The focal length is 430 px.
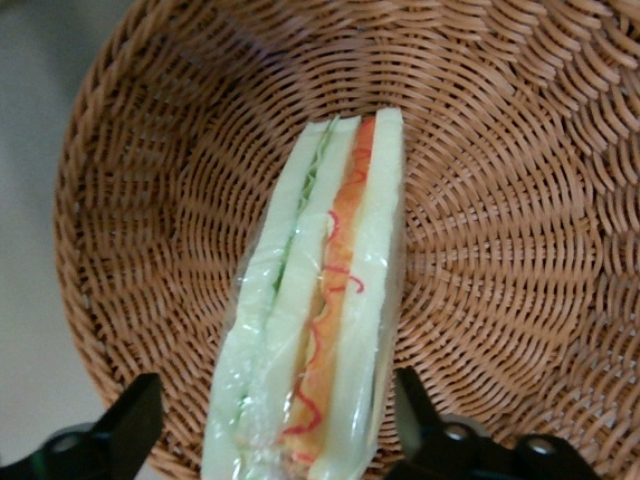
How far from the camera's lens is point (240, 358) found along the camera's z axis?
0.454 ft

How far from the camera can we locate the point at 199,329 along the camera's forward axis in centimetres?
25.3

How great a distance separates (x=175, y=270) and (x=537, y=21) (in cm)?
21.5

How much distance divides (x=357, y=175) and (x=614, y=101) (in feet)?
0.347

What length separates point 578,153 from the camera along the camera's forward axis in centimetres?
19.3

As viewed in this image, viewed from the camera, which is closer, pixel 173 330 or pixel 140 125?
pixel 140 125

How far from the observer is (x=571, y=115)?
0.187 metres

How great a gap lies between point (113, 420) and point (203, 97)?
0.160 meters

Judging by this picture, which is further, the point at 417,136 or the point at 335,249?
the point at 417,136

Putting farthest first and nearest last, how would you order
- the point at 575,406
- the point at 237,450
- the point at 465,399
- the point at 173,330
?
the point at 173,330
the point at 465,399
the point at 575,406
the point at 237,450

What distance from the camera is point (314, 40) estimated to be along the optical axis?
0.211m

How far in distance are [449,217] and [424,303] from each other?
45 mm

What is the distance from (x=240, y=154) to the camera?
22.9cm

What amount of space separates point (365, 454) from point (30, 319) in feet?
0.901

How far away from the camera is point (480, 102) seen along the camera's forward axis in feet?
0.649

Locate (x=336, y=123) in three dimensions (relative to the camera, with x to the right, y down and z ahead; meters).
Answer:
(0.008, -0.053, 0.195)

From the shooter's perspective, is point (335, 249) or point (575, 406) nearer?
point (335, 249)

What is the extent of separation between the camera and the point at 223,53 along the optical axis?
0.683ft

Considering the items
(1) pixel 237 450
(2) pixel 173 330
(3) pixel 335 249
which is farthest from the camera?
(2) pixel 173 330

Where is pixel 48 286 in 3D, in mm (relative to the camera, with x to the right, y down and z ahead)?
(-180, 31, 291)

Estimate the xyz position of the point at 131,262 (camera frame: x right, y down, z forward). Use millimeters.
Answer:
(-101, 12, 234)

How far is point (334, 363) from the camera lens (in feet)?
0.427

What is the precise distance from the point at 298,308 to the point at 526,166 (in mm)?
129
